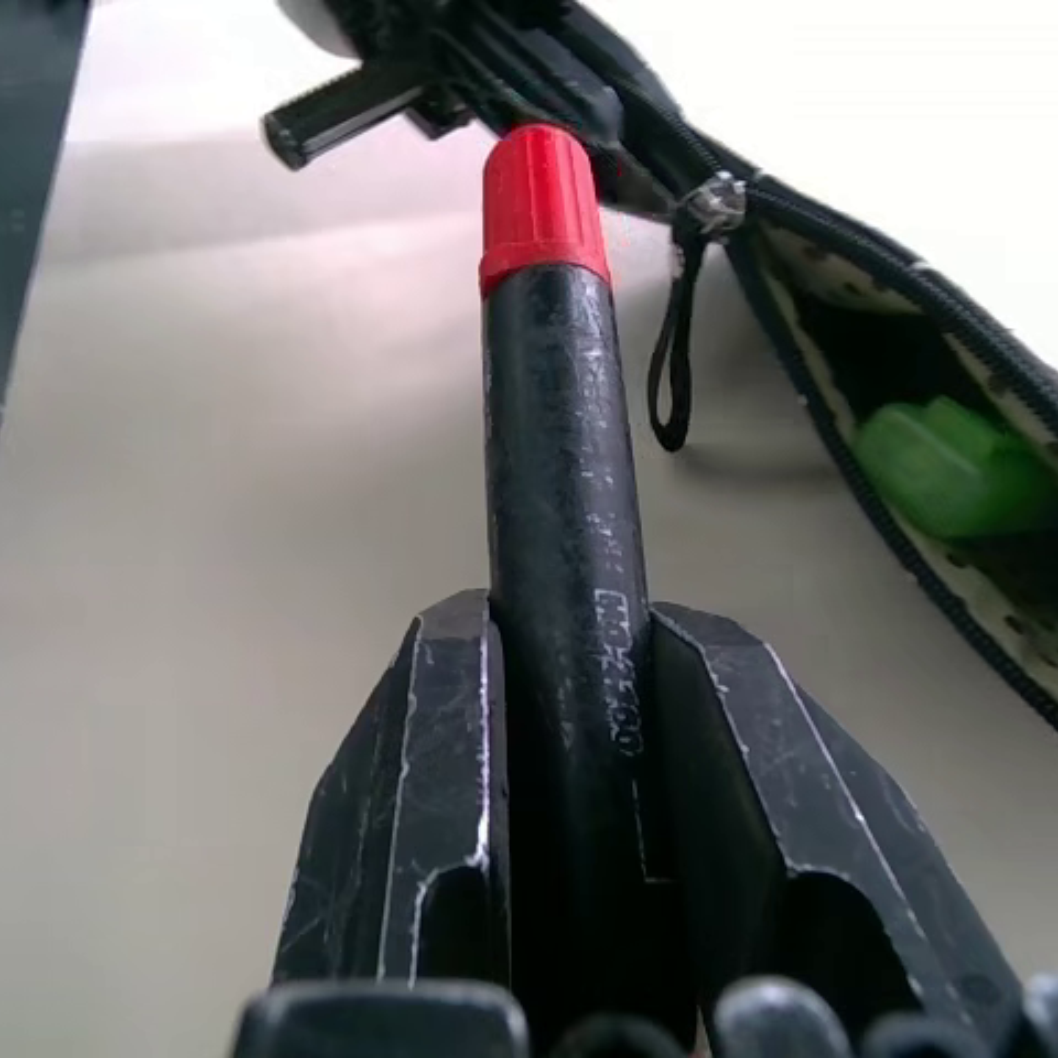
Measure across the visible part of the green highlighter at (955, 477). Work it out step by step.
Physical span: about 2.4 cm
Endpoints: (911, 522), (1003, 430)
Span in the image = sqrt((1003 - 911)^2 + (522 - 430)^2) = 130 px
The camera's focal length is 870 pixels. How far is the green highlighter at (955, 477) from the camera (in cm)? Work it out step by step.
Distance from the camera = focal length * physical span / span in the image = 870 * 2.4 / 130 = 16.1 cm
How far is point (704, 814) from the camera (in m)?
0.07
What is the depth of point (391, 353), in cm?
25.8
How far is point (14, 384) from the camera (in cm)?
26.1
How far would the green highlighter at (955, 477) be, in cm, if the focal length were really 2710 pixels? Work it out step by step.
Distance from the camera = focal length * physical span / span in the image = 2710 * 2.4 / 130 = 50.0 cm
